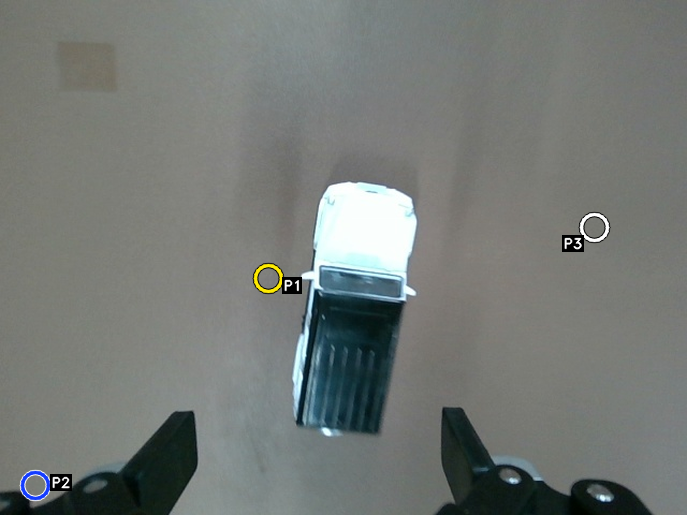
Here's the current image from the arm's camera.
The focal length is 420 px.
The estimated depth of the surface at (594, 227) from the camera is 238 mm.
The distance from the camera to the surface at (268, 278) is 236 mm.
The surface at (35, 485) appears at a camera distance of 253 mm.
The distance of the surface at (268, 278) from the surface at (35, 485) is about 195 mm.
